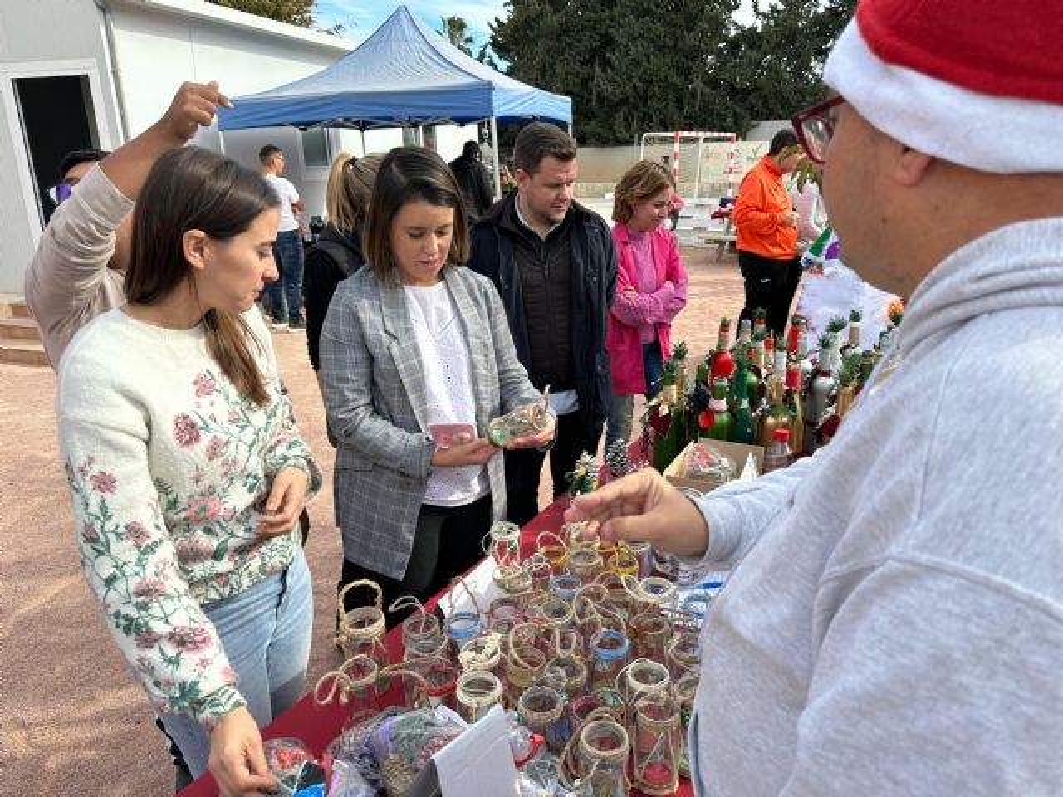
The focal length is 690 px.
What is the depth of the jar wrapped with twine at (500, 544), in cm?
180.3
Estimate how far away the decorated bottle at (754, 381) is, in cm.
272.9
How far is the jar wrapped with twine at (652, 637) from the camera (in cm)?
148.3
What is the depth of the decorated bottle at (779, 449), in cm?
228.7
